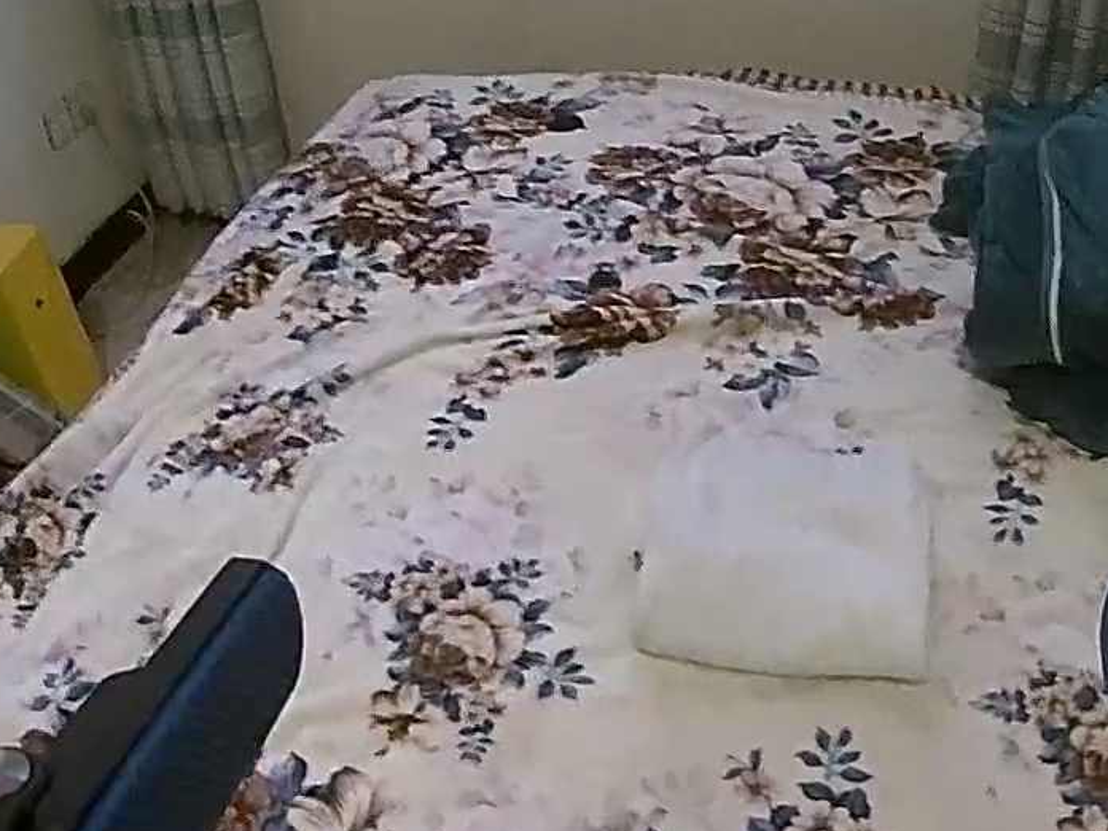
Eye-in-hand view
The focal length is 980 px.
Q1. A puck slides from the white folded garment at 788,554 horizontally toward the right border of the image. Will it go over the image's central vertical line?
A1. no

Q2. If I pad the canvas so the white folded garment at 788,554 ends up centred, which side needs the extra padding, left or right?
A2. right

